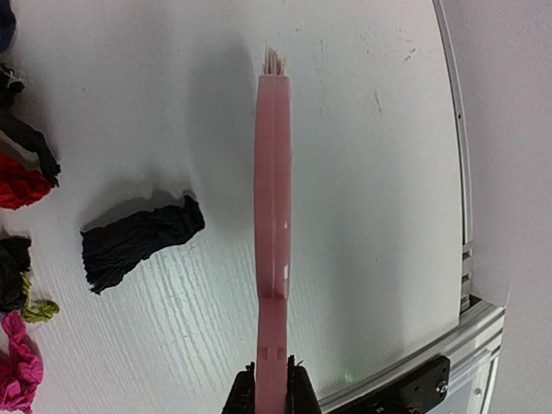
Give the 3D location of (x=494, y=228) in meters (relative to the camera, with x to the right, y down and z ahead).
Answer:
(0.232, 0.023, 0.311)

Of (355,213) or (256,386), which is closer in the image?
(256,386)

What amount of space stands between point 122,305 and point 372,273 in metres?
0.195

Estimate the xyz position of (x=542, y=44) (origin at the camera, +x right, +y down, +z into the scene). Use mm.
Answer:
(224, -137, 203)

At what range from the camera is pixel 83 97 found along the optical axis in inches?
7.03

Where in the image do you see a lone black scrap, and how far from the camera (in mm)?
(139, 238), 190 mm

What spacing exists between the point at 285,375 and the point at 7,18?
0.800 ft

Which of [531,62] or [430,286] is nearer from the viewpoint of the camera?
[531,62]

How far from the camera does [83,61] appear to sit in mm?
175

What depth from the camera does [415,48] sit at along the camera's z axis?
0.258m

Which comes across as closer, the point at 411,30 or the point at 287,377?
the point at 287,377

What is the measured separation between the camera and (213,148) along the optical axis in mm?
213

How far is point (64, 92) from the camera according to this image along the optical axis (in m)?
0.173

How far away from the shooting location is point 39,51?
6.39 inches

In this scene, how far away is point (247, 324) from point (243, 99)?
0.517 feet

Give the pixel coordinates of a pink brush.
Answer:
(272, 201)

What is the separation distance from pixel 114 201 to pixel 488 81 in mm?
333

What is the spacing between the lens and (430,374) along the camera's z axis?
0.310 meters

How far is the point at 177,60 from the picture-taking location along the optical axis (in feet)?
0.642
